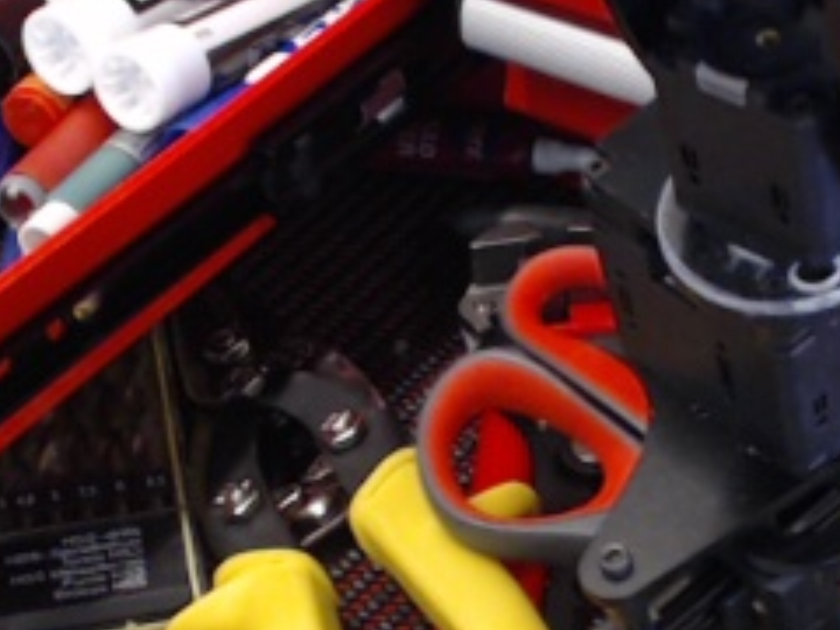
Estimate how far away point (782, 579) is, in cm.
35.1
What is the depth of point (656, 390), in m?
0.36
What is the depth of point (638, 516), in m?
0.34
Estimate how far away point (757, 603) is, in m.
0.35
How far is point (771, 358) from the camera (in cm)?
32.0
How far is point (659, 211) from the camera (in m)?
0.32
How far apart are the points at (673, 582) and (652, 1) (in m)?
0.10
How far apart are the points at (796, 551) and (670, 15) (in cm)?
9.9
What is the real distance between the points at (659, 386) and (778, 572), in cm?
3.8
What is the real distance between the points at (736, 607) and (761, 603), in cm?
1.0
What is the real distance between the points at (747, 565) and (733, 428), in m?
0.02
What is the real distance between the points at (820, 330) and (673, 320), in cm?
3.0
